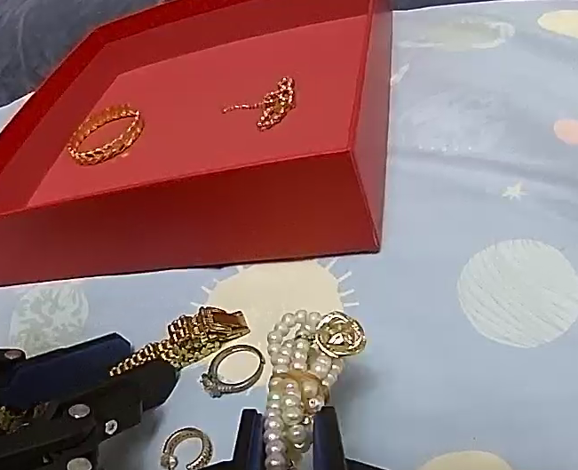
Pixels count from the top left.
From where the picture was taken, the red tray at pixel (x=199, y=230) is about 222 millimetres away.
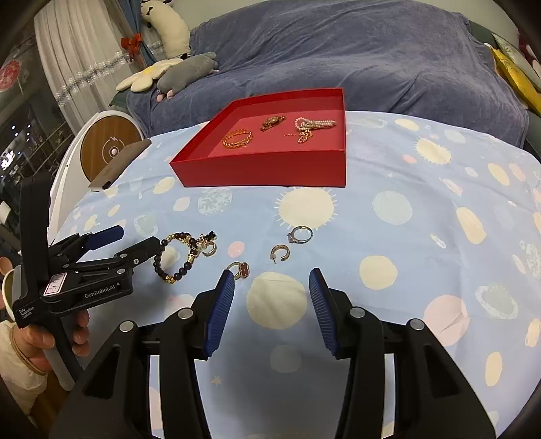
From where the picture was taken, the red tray at pixel (x=264, y=172) is about 240 millimetres away.
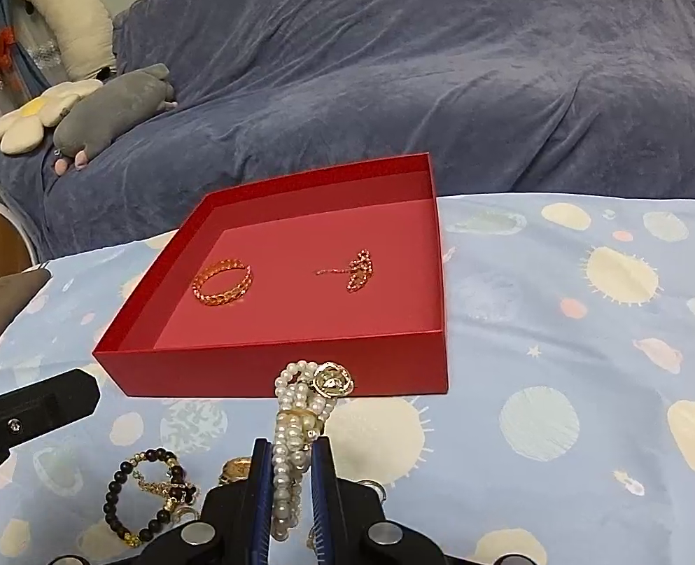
From where the picture was taken, the red box at pixel (x=232, y=373) is about 256 millimetres away.
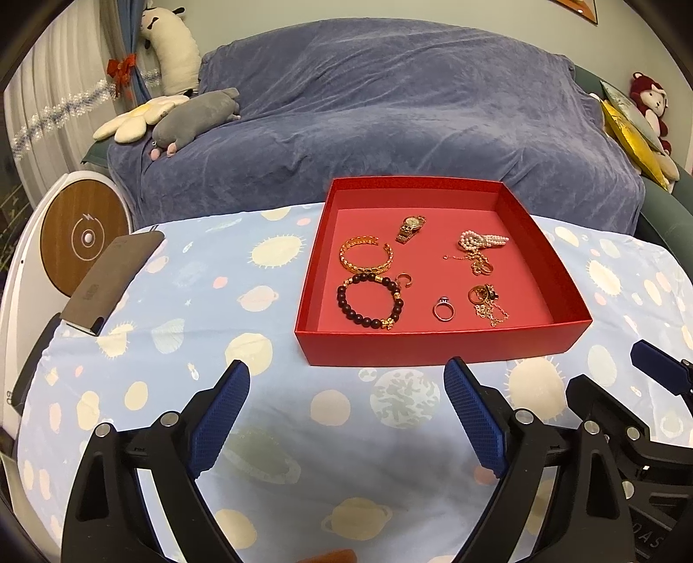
From where the picture was taken, the blue-covered sofa at pixel (x=390, y=121) is about 690 millimetres away.
